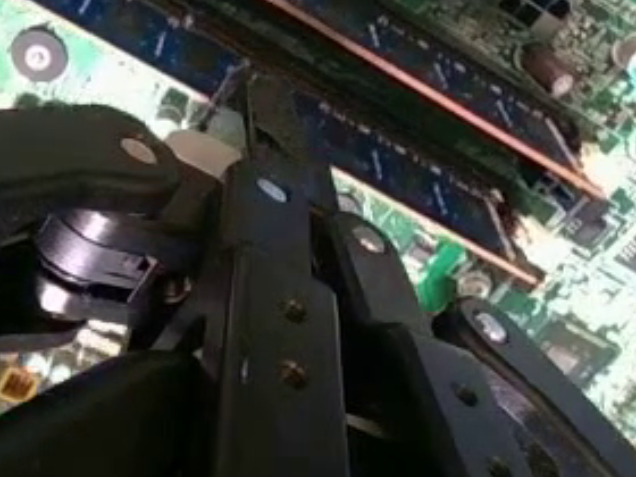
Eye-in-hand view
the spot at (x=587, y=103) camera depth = 20 cm
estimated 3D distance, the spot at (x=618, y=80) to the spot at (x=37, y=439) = 16 cm
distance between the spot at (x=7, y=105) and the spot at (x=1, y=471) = 14 cm
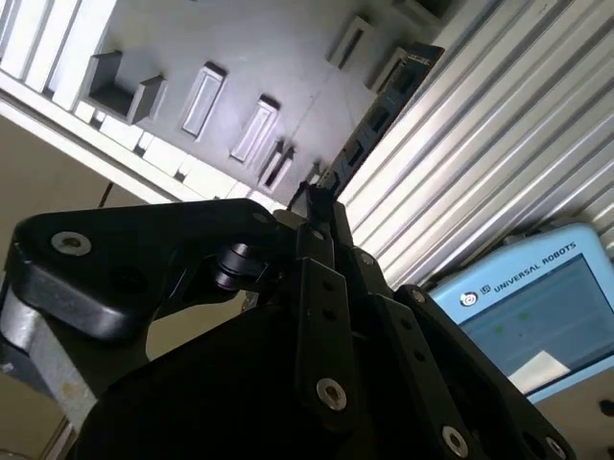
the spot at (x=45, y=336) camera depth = 7 cm
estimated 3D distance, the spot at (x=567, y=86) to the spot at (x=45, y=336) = 37 cm
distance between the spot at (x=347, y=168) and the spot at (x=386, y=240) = 23 cm
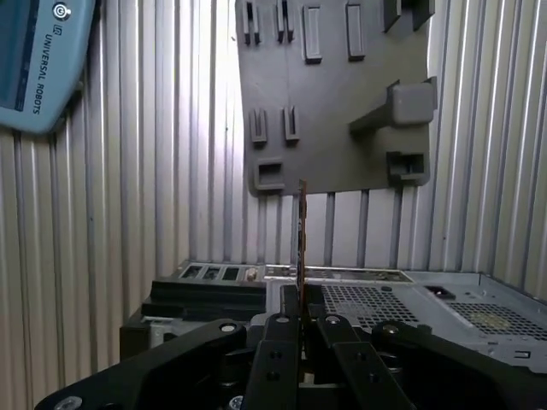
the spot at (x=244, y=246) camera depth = 39 cm
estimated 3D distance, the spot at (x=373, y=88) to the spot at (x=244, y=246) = 23 cm
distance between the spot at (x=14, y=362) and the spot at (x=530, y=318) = 56 cm
